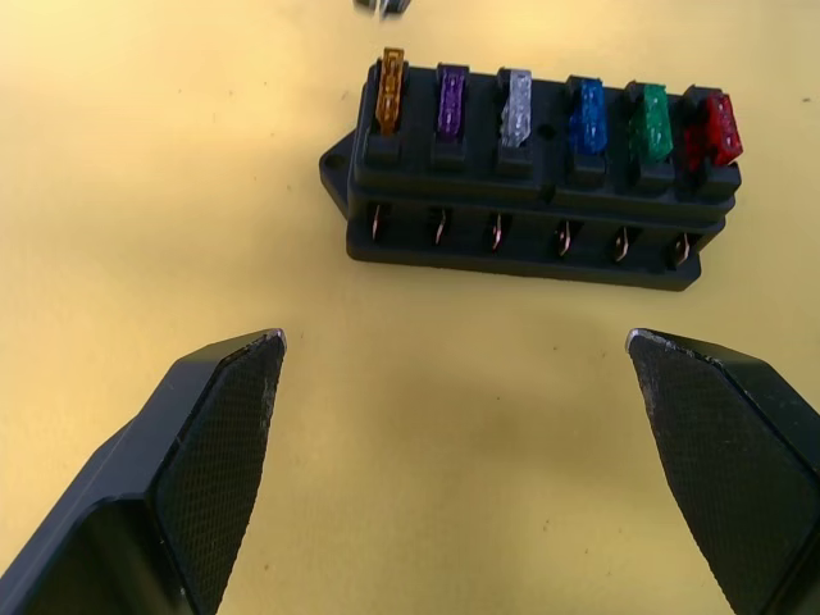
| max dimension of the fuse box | 0.10 metres |
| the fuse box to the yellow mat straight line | 0.11 metres |
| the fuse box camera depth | 0.11 metres |
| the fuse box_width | 0.05 metres |
